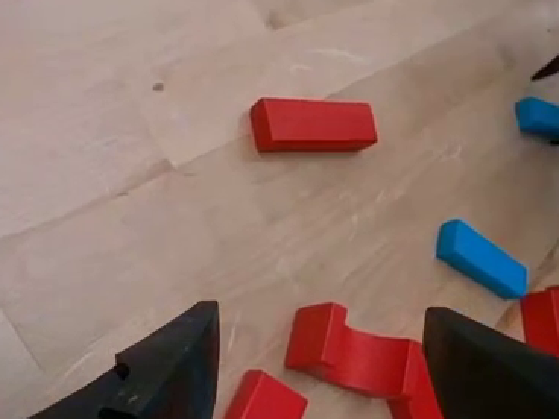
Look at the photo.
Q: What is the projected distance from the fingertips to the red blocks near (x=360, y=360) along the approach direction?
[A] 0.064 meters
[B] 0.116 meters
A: B
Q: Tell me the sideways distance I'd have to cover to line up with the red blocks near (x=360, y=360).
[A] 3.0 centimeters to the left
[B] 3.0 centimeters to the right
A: B
